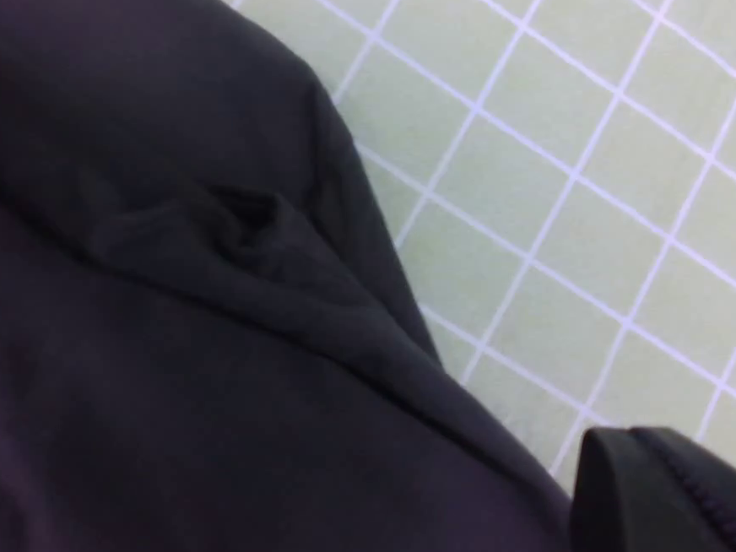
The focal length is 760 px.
> Camera-to-pixel (234, 397) range? Reply in plain English.
Somewhere near 26.3cm.
> How far away from the viewer does pixel (343, 418) sit? Reply in plain English.
The camera is 27.2cm from pixel (343, 418).
> Give me the depth of pixel (32, 537). Reply in plain English.
24.2cm, roughly.
> Camera-to-pixel (624, 182) range? Reply in plain English.
The camera is 31.0cm from pixel (624, 182).
> How far back from the lens is pixel (414, 392)? Reply in plain English.
I'd estimate 27.5cm.
> Please give distance of pixel (343, 418) from pixel (6, 270). Reply in plain English.
About 12.3cm, straight-line.
> how far pixel (661, 511) from pixel (624, 182)
Reply in plain English.
24.0cm or so.
